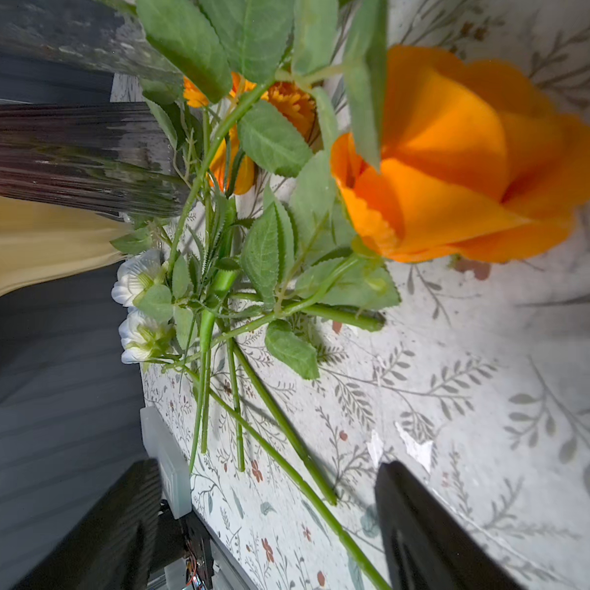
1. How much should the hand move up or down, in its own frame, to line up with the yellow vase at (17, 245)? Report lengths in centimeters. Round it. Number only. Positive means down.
4
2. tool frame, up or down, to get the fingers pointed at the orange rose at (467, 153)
up
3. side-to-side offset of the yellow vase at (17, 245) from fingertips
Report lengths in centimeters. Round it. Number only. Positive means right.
-30
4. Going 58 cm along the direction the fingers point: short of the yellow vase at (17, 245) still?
No.
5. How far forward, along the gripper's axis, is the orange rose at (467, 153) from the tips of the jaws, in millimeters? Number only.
18
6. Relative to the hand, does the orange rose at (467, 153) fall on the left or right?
right
